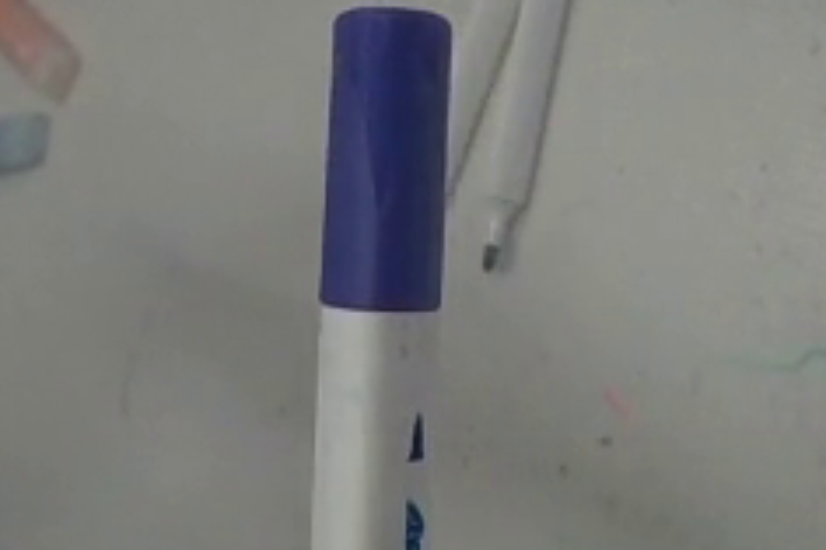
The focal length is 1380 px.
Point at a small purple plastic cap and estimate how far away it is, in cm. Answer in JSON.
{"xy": [393, 54], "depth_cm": 13.6}
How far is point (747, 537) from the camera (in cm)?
32.8
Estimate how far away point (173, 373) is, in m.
0.51
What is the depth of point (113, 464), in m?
0.53
